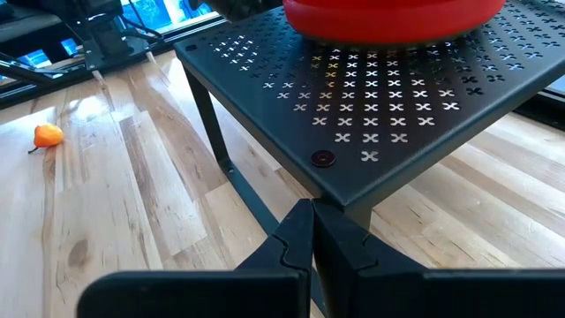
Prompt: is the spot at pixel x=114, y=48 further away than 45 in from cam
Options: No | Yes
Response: No

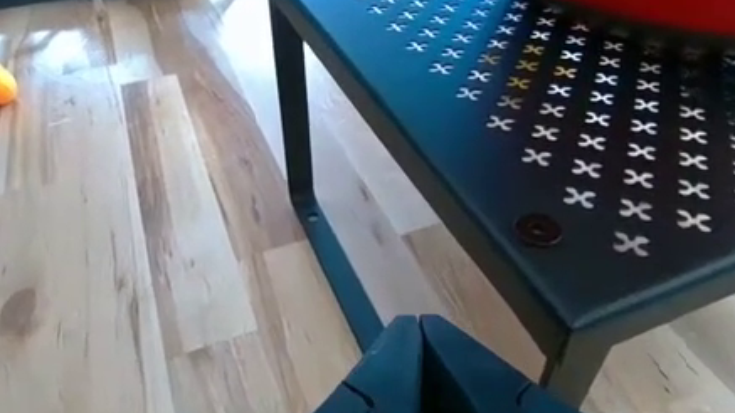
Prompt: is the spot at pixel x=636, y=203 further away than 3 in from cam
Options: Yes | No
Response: Yes

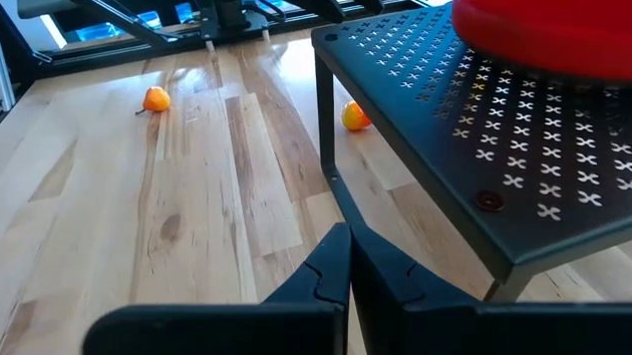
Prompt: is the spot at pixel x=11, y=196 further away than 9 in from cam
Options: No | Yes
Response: Yes

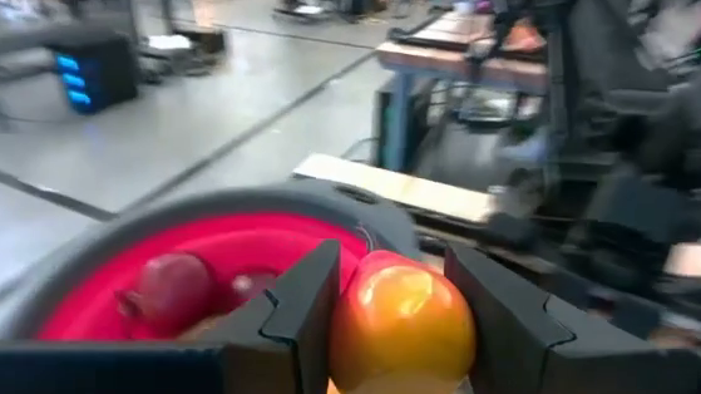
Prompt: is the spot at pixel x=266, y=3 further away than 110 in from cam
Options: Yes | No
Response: Yes

